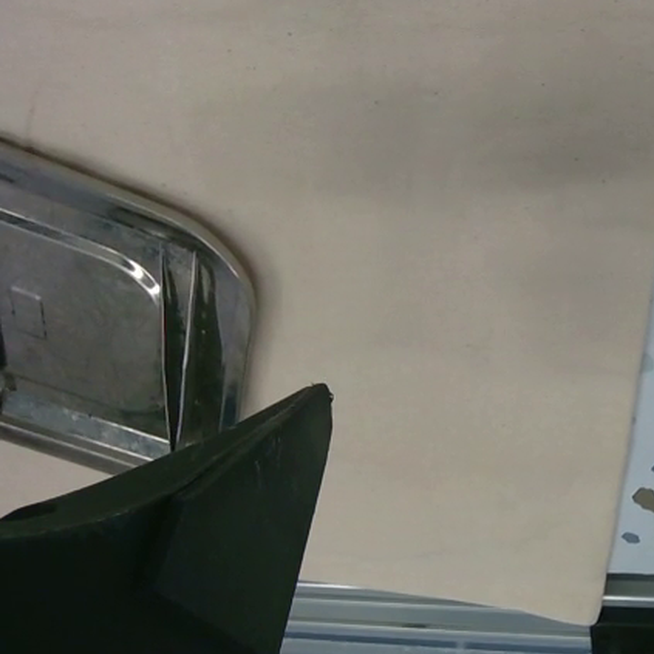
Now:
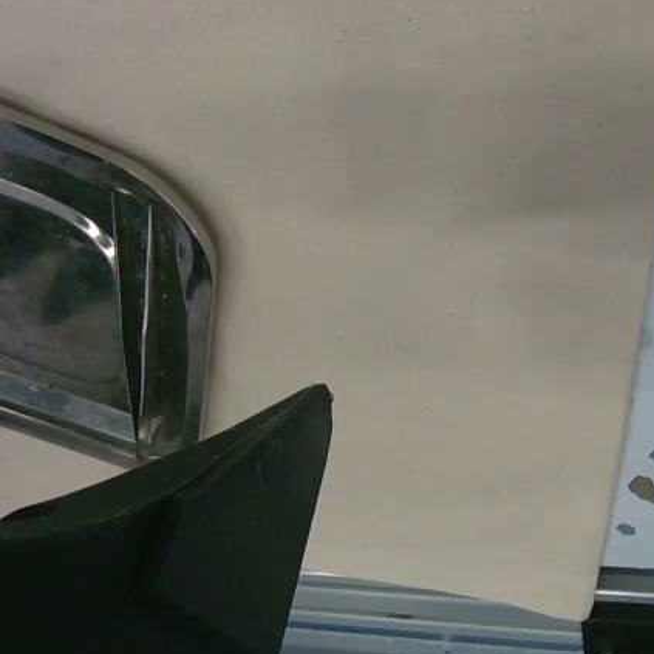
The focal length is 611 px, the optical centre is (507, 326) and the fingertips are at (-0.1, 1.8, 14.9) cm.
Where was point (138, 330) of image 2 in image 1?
[179, 363]
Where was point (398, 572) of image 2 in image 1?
[416, 583]
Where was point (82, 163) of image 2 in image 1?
[131, 215]
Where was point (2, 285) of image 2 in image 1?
[54, 325]
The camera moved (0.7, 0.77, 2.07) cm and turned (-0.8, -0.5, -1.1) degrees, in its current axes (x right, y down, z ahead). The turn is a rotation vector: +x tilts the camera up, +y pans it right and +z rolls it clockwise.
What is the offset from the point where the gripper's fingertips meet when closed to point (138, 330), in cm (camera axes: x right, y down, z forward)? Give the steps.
Same point in image 1: (179, 363)
Lens distortion: small
Corrected for the turn = (179, 363) rotated by (0.8, 0.5, 1.1) degrees = (185, 348)
Parallax in x = 185 - 138 = 47 px
Pixels from centre = 185 - 507 = -322 px
Depth = (focal length × move right - pixels from centre × move ahead) / parallax = (611 × 0.7 - (-322) × 2.07) / 47 = (427.7 - (-666.54)) / 47 = 1094.24 / 47 = 23.3 cm
Right of the camera ≈ -14.2 cm
Down from the camera ≈ 0.2 cm
Offset = (right, down, depth) - fingertips = (-14.2, 0.2, 23.3) - (-0.1, 1.8, 14.9) = (-14.1, -1.6, 8.4) cm
Would the fingertips close on that exact spot? no
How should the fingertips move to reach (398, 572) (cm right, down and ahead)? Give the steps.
Same point in image 1: (416, 583)
Lens distortion: small
Corrected for the turn = (416, 583) rotated by (0.8, 0.5, 1.1) degrees = (417, 571)
Parallax in x = 417 - 398 = 19 px
Pixels from centre = 417 - 507 = -90 px
Depth = (focal length × move right - pixels from centre × move ahead) / parallax = (611 × 0.7 - (-90) × 2.07) / 19 = (427.7 - (-186.3)) / 19 = 614 / 19 = 32.3 cm
Right of the camera = (x - centre x) × depth / focal length = (398 - 507) × 32.3 / 611 = -5.8 cm
Down from the camera = (y - centre y) × depth / focal length = (572 - 326) × 32.3 / 611 = 13.0 cm
Offset = (right, down, depth) - fingertips = (-5.8, 13.0, 32.3) - (-0.1, 1.8, 14.9) = (-5.7, 11.2, 17.4) cm
Would the fingertips close on that exact spot? no
